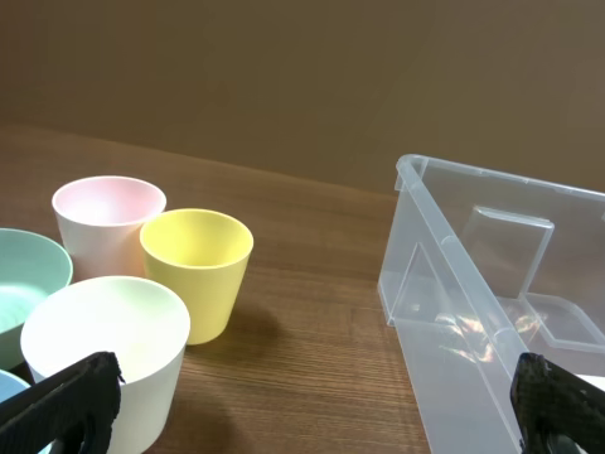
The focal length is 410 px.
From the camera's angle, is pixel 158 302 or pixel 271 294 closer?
pixel 158 302

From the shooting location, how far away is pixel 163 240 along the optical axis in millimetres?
310

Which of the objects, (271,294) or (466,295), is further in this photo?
(271,294)

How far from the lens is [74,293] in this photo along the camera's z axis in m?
0.224

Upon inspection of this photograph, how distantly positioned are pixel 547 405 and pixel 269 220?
1.405 feet

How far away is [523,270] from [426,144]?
243 millimetres

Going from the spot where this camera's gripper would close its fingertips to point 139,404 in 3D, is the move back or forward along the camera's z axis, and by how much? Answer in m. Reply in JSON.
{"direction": "forward", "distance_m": 0.103}

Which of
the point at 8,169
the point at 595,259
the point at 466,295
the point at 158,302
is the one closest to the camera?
the point at 466,295

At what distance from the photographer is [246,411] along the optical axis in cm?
27.3

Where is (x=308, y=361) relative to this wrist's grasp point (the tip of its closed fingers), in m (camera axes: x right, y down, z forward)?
(0.002, 0.071, 0.225)

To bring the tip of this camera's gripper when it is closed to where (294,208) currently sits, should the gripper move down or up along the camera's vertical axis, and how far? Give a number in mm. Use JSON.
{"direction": "up", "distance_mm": 58}

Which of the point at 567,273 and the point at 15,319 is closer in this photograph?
the point at 15,319

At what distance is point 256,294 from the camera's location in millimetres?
376

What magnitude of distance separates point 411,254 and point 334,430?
0.461 feet

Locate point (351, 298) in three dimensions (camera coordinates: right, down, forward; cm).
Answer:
(4.8, 7.0, 39.8)

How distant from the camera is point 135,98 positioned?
56.7cm

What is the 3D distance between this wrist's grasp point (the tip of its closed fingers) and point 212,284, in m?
0.187

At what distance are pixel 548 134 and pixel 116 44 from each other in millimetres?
612

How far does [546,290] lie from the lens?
46.3 centimetres

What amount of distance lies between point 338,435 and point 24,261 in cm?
26.4

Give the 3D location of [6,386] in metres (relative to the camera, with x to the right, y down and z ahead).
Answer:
(-0.149, 0.081, 0.211)

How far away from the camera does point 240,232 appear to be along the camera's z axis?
0.315 metres

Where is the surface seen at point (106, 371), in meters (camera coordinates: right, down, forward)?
(-0.043, 0.032, 0.091)

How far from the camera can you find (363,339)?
13.84 inches

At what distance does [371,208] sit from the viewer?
0.581 metres

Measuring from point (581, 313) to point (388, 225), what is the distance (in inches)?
9.64

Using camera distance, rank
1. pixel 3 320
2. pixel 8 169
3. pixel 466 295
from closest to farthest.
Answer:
pixel 466 295 < pixel 3 320 < pixel 8 169
